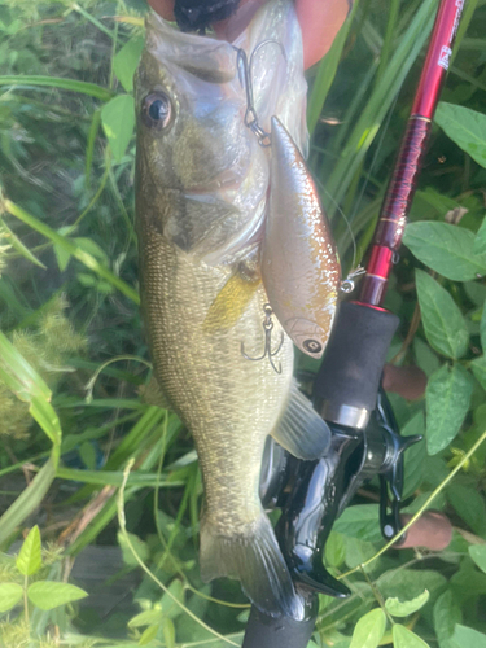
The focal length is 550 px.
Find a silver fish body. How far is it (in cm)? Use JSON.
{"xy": [214, 301], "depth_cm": 16.7}
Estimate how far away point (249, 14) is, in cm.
15.1
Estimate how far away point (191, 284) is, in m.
0.168
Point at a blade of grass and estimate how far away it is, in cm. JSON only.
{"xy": [114, 478], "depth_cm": 23.7}
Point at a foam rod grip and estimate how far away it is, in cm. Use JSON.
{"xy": [355, 357], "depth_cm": 18.0}
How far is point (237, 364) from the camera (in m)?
0.178
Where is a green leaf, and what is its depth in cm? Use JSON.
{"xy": [71, 250], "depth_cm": 21.0}
